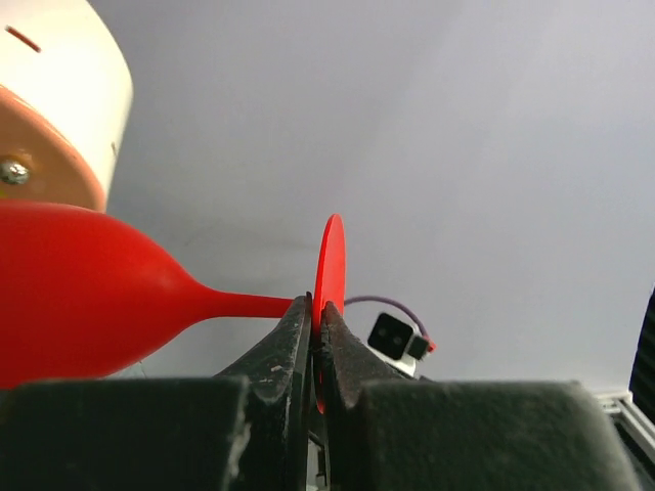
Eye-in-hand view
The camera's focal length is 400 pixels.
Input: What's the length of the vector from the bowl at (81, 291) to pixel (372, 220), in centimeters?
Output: 51.7
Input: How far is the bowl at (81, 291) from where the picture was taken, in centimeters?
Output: 14.2
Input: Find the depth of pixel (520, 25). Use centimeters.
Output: 50.7
